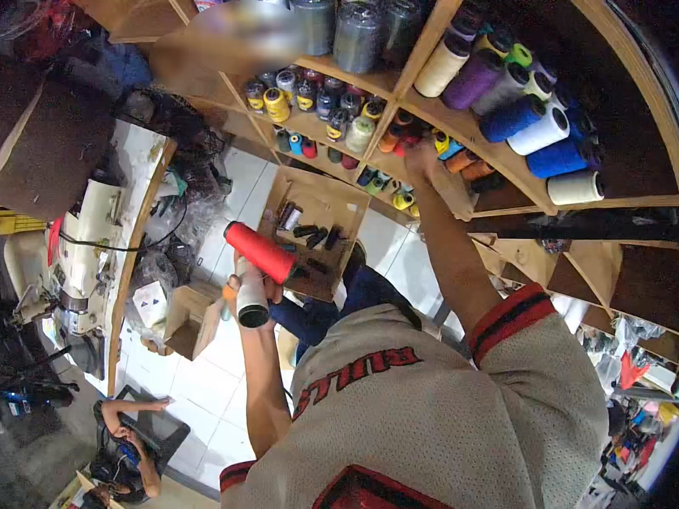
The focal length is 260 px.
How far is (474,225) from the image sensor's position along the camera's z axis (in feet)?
2.216

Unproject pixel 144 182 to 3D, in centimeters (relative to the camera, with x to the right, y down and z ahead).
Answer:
(-51.3, -19.7, 53.1)

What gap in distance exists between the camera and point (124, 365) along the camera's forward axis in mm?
1281

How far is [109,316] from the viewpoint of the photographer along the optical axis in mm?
562

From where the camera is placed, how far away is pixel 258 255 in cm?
34.1

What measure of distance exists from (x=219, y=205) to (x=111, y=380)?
0.973m

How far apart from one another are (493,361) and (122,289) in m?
0.868

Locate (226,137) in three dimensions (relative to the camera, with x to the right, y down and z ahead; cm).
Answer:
(-58.8, -62.8, 119.1)

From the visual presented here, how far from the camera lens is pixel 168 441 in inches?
43.42

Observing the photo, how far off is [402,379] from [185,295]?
3.884 ft

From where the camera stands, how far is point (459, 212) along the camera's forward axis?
67.3 cm

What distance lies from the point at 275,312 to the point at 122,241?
0.545 metres

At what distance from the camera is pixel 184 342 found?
1092 millimetres

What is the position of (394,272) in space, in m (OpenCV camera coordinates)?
(0.286, 0.092, 1.324)

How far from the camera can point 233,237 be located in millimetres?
338

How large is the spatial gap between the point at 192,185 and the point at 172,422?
59.77 inches

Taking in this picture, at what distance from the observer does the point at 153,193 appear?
0.560 m
